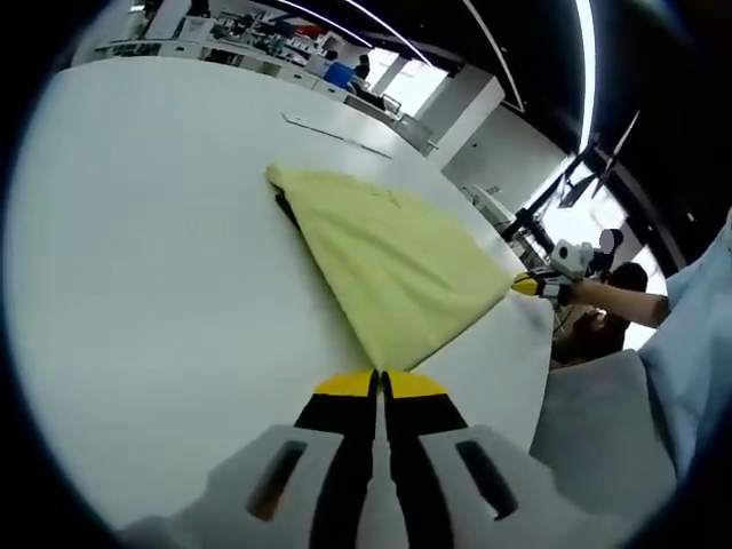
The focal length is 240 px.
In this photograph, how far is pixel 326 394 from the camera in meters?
0.089

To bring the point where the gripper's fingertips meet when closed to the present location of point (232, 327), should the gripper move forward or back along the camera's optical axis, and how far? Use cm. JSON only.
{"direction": "back", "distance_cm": 2.1}

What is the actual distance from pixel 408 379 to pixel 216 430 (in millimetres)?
90

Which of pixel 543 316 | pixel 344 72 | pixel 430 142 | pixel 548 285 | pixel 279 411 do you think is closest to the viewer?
pixel 279 411

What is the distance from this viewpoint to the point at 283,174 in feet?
0.702

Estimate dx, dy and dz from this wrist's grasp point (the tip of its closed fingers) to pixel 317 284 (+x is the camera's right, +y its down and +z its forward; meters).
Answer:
(-0.037, -0.041, 0.033)

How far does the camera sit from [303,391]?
0.343 ft

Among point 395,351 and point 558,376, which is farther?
point 558,376

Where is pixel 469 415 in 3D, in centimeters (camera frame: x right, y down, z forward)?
(7.2, 11.4, 15.3)

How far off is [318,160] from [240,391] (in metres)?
0.293

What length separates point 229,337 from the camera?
99 mm

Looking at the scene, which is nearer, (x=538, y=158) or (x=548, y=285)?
(x=548, y=285)

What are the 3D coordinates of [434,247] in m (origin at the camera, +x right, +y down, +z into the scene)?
(0.070, -0.027, 0.291)

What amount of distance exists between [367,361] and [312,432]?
78mm

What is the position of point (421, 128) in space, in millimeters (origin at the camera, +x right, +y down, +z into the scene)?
(553, -1764, 2619)

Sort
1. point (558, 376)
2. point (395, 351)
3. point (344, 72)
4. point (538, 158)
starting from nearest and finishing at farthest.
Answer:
point (395, 351)
point (558, 376)
point (344, 72)
point (538, 158)

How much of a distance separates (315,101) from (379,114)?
2.298 metres

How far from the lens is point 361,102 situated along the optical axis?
2.236 m

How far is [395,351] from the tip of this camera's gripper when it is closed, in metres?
0.029

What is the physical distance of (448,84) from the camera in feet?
11.139

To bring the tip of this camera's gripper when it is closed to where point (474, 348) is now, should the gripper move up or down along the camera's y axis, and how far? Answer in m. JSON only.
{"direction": "down", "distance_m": 0.027}

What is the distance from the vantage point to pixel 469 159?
4560 mm

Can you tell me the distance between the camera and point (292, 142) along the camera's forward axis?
29.3 cm

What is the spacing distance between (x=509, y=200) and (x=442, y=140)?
1.844m

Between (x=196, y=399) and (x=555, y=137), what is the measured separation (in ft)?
18.383

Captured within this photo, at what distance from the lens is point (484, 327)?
10.18 inches

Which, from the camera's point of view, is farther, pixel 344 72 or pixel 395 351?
pixel 344 72
